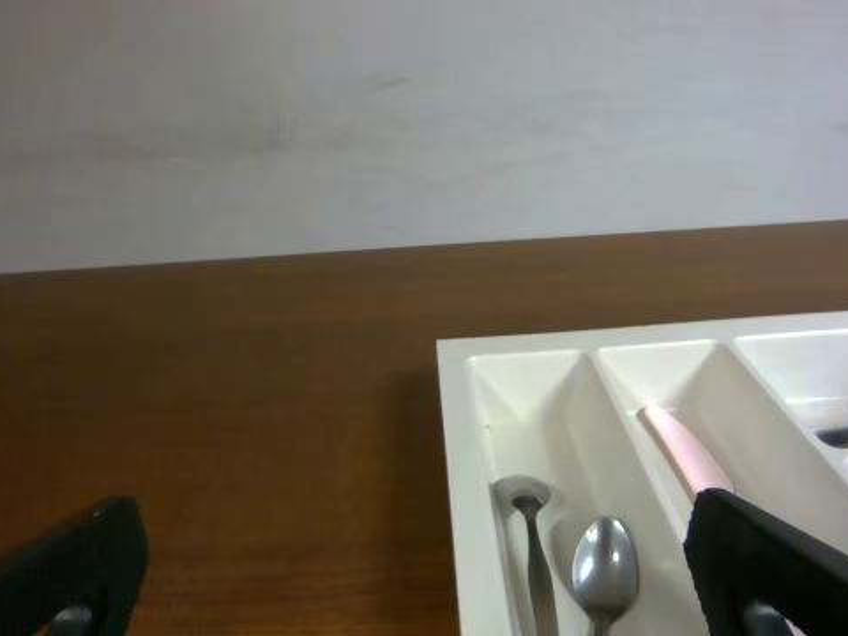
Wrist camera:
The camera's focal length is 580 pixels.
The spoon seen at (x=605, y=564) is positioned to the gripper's right.
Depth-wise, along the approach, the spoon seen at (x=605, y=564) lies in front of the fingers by 11 centimetres.
